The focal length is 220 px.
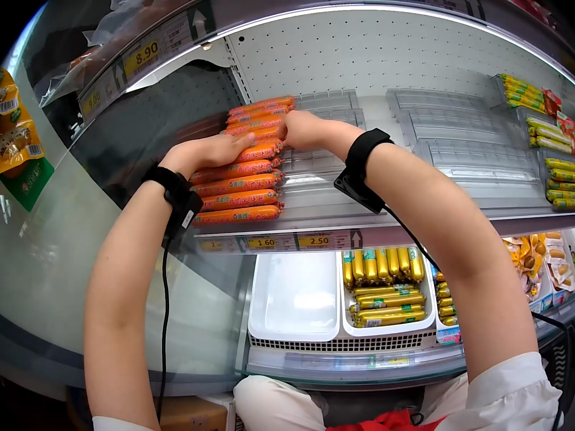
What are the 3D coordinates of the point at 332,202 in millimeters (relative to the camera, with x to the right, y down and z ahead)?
(66, -19, 322)

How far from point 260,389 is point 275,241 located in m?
0.297

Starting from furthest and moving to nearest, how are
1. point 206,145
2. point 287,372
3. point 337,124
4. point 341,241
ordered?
point 287,372 > point 341,241 > point 206,145 > point 337,124

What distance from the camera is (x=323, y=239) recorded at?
0.313 meters

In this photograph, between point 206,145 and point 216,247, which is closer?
point 206,145

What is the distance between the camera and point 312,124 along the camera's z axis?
263mm

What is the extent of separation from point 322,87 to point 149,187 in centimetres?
54.8

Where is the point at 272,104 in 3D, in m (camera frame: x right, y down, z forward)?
(-0.036, -0.254, 0.461)

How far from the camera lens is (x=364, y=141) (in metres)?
0.208

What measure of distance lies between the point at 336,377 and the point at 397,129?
590 mm

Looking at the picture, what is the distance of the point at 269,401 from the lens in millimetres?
305

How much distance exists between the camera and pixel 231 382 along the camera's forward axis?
383 mm

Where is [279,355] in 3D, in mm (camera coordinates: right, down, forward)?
(-24, 350, 476)

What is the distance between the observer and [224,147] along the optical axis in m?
0.295

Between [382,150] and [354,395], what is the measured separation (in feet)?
2.688

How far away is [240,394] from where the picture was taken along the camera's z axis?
0.325 metres

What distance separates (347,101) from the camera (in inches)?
18.18

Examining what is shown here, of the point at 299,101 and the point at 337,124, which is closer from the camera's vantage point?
the point at 337,124

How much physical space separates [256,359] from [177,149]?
518 millimetres

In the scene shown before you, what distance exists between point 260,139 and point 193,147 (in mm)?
188

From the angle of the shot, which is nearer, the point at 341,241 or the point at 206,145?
the point at 206,145

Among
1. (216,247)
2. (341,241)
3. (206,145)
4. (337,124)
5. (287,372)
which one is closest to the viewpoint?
(337,124)

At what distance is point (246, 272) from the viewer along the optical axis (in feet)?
2.008
